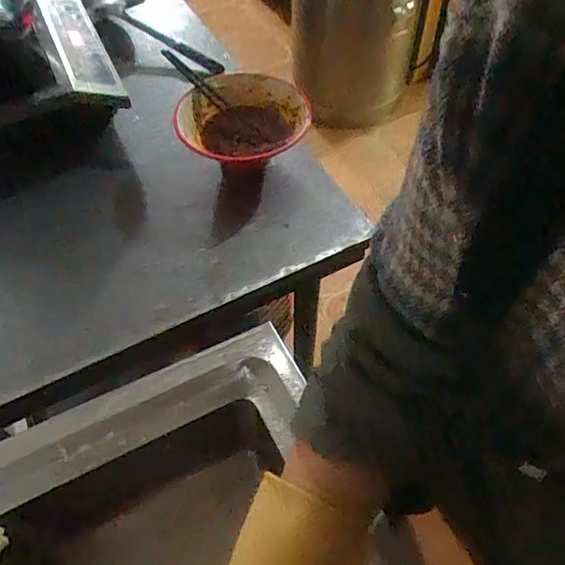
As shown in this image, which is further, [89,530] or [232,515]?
[232,515]

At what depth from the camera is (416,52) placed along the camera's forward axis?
199.8 cm

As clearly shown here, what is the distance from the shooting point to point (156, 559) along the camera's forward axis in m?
0.694

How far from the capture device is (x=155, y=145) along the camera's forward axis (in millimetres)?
882

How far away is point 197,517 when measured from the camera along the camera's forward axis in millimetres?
728

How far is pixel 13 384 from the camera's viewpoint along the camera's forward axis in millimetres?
612

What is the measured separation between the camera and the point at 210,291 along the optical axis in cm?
67.3

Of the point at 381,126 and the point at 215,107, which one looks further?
the point at 381,126

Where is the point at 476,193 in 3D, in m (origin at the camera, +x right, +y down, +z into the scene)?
(0.085, -0.039, 0.222)

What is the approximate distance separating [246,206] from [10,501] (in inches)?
19.04

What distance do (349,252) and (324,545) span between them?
17.23 inches

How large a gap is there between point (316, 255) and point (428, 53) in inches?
67.63

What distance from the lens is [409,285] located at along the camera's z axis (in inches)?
11.67

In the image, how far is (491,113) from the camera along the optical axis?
20.7cm

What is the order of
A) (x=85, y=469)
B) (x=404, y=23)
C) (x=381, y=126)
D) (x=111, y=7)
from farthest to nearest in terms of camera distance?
(x=381, y=126)
(x=404, y=23)
(x=111, y=7)
(x=85, y=469)

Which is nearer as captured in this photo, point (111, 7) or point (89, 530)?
point (89, 530)

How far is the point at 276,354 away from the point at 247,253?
5.96 inches

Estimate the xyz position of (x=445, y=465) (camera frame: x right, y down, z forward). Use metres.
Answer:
(0.115, 0.129, 0.357)

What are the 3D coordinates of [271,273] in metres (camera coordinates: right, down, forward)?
(-0.015, -0.013, 0.689)

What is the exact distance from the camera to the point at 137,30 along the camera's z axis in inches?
37.75

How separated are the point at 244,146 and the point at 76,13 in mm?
401

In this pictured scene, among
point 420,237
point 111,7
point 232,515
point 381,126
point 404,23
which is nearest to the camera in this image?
point 420,237

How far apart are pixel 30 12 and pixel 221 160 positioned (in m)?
0.404
